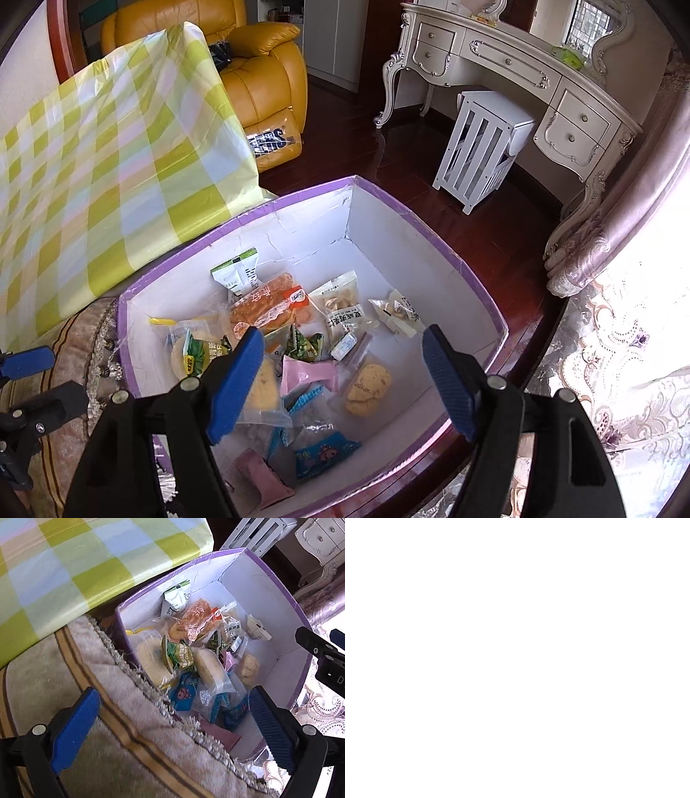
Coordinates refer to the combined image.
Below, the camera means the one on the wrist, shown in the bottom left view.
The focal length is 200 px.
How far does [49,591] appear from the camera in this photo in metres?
0.156

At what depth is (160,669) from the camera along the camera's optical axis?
0.258 metres

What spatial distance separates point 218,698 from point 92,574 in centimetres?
24.8

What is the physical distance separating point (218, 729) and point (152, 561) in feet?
0.819

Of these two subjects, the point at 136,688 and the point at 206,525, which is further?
the point at 206,525

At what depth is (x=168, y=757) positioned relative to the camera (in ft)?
0.344

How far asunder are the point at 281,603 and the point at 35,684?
0.417m

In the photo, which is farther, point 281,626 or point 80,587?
point 281,626

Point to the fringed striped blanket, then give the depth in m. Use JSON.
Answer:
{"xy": [115, 743], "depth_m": 0.101}

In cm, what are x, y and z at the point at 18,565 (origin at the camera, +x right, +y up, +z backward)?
(-16.7, 9.3, -14.7)

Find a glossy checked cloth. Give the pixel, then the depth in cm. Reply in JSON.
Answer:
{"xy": [29, 534], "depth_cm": 15.8}

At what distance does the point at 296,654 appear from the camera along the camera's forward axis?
35.6 centimetres

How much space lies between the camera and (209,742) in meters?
0.128

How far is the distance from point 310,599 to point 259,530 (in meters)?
0.545

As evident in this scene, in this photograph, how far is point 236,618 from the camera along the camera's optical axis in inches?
15.01

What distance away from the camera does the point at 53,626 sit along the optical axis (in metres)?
0.155

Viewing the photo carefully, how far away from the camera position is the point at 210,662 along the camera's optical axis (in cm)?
28.5

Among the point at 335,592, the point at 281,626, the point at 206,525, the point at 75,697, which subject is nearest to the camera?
the point at 75,697

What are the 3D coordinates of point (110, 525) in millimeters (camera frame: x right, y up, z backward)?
(-80, 163, -200)
